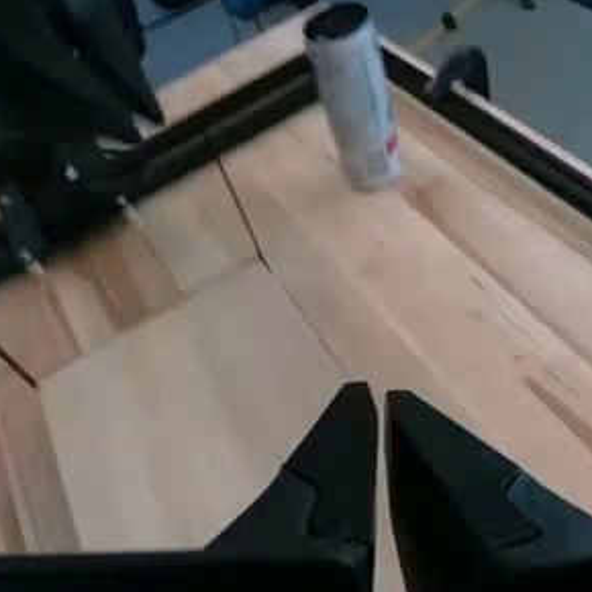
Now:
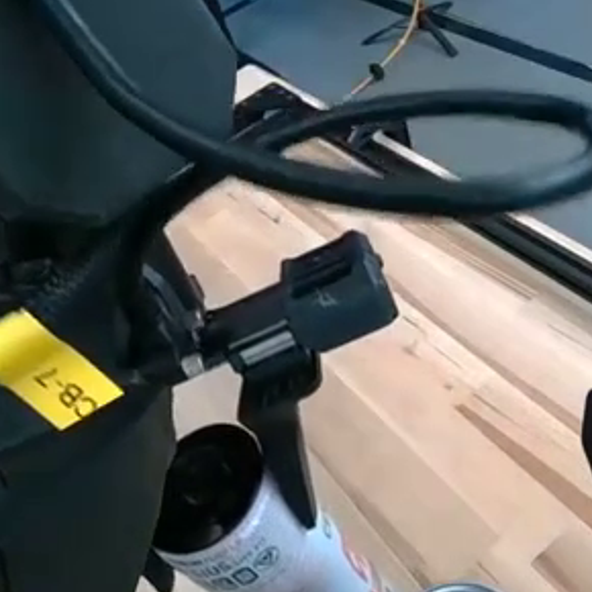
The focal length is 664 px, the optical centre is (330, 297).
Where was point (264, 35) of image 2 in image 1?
out of view
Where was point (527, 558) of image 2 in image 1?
out of view
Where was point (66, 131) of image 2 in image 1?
moved
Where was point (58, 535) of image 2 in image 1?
on the gripper
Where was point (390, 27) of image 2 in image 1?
out of view
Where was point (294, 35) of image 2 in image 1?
out of view
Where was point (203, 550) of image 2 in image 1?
hidden
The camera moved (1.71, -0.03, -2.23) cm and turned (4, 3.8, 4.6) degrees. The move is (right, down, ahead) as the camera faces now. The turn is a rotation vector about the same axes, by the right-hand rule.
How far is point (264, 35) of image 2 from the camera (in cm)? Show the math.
In image 1: out of view, so can't triangulate
Estimated depth ≈ 290.0 cm
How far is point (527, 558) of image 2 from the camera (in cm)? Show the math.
In image 1: out of view, so can't triangulate
Estimated depth ≈ 40.4 cm
